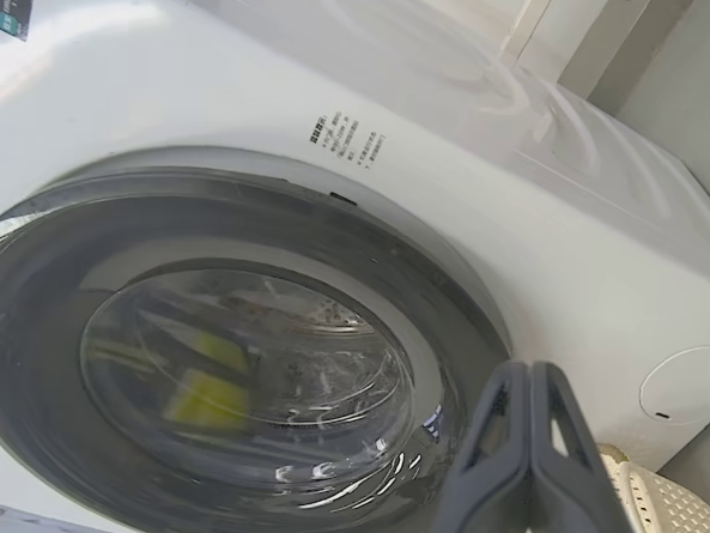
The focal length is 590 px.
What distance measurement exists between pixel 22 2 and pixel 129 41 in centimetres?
6.1

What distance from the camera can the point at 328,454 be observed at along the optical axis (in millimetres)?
631

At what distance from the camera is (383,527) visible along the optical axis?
1.988 feet

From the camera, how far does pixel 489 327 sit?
1.412ft

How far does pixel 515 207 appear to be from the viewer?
0.425 m

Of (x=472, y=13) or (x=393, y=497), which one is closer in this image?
(x=393, y=497)

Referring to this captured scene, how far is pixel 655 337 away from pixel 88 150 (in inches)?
17.96

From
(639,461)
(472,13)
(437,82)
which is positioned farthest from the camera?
(472,13)

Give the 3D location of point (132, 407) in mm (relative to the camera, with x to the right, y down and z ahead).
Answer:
(-201, 133, 614)

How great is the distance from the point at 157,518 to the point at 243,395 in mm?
153

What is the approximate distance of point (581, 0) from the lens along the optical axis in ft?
3.586

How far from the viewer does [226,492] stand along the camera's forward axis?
2.134 feet

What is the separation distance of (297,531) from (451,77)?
47.9cm

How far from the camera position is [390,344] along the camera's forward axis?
0.491 meters

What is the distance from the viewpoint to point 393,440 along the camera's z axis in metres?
0.572

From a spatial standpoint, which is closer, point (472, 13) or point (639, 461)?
point (639, 461)

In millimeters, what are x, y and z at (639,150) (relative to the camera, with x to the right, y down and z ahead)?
(337, -141, 655)

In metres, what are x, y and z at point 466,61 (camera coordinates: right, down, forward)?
(0.110, -0.204, 0.584)

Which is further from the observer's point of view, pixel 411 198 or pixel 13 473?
pixel 13 473

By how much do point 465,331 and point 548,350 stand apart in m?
0.109

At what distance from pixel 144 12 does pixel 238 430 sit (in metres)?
0.401

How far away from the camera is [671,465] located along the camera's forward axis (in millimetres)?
583

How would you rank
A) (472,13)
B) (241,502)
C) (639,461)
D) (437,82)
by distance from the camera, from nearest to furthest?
(437,82)
(639,461)
(241,502)
(472,13)
